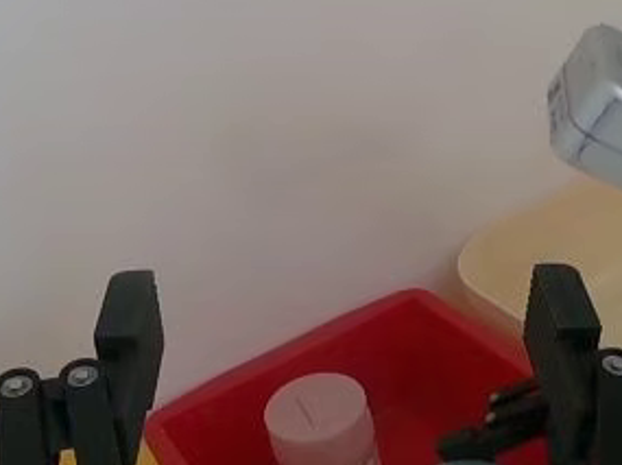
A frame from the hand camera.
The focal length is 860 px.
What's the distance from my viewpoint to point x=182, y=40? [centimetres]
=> About 40.8 centimetres.
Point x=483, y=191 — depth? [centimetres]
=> About 53.9 centimetres.
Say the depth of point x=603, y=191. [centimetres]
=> About 59.0 centimetres.
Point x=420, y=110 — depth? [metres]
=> About 0.495 metres.
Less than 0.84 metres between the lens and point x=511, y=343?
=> Yes.
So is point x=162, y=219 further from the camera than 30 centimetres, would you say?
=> Yes.
